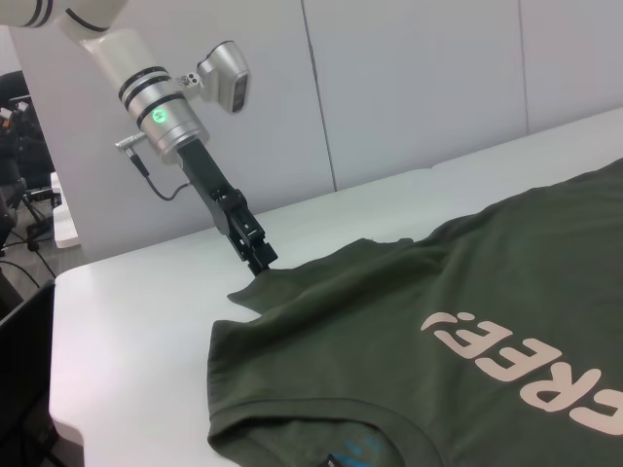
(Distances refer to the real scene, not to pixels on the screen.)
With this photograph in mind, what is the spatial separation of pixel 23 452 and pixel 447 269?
0.549 m

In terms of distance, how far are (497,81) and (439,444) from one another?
0.812m

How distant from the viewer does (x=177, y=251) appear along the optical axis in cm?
81.2

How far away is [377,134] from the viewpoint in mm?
965

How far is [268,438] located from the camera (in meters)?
0.375

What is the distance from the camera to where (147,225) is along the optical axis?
2.892 ft

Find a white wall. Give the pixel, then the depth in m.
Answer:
(409, 88), 0.964 m

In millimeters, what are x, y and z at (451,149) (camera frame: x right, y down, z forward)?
(230, -149, 1017)

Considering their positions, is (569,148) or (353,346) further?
(569,148)

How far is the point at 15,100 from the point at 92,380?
75.06 inches

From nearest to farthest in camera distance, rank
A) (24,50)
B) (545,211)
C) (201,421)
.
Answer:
(201,421), (545,211), (24,50)

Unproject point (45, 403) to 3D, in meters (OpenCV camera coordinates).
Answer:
(-0.345, 0.213, 0.755)

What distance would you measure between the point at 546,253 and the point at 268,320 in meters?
0.271

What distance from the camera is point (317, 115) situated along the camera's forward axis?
925 millimetres

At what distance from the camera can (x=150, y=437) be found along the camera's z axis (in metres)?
0.425

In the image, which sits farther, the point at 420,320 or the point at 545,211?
the point at 545,211

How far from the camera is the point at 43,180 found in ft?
7.514

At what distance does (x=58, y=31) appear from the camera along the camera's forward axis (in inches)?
30.73
